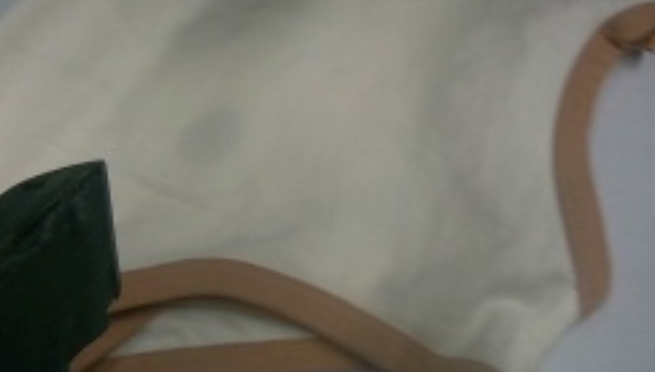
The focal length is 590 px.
Does point [1, 163] lie beyond 30 centimeters of the camera?
a) No
b) Yes
a
What's the camera's distance to point [373, 295]?
a) 35.7 centimeters
b) 17.6 centimeters
c) 72.3 centimeters
b
I'm wondering how far point [394, 273] is from point [322, 370].
a) 3.6 centimeters
b) 2.4 centimeters
a
For this image, is the camera closer to point [322, 370] or not, when compared with point [357, 57]?
a) Yes
b) No
a
does the camera sit more than 43 centimeters from point [521, 273]
a) No
b) Yes
a
